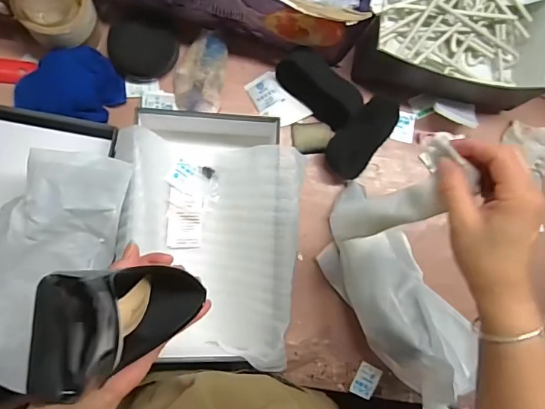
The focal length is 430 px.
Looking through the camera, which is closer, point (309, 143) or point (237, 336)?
point (237, 336)

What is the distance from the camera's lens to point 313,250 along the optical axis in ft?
2.017

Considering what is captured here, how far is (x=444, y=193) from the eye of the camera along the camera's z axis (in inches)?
13.50

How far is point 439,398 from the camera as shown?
19.47 inches

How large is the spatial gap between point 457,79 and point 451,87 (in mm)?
15

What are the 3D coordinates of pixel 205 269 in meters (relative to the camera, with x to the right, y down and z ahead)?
(-0.092, 0.089, 0.586)

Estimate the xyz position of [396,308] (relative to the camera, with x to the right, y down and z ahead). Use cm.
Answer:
(15.2, 12.7, 52.3)

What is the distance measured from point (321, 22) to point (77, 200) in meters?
0.354

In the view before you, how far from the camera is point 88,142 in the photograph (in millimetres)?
635

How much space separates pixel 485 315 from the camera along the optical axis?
34.2 centimetres

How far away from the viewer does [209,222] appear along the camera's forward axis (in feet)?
1.918

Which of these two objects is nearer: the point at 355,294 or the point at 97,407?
the point at 97,407

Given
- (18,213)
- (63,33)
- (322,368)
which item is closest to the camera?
(18,213)

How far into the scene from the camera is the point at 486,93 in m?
0.636

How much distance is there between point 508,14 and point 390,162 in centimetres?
27.7

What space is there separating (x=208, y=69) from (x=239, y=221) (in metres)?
0.216

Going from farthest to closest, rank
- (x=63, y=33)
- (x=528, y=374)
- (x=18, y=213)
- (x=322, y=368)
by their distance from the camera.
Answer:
(x=322, y=368)
(x=63, y=33)
(x=18, y=213)
(x=528, y=374)

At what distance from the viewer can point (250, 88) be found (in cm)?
61.9

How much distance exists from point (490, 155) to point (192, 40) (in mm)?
441

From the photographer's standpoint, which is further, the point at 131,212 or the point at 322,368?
the point at 322,368

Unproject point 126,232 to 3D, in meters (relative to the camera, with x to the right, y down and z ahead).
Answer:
(-0.168, 0.033, 0.496)

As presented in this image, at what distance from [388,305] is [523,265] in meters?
0.223

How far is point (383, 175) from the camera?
2.101 ft
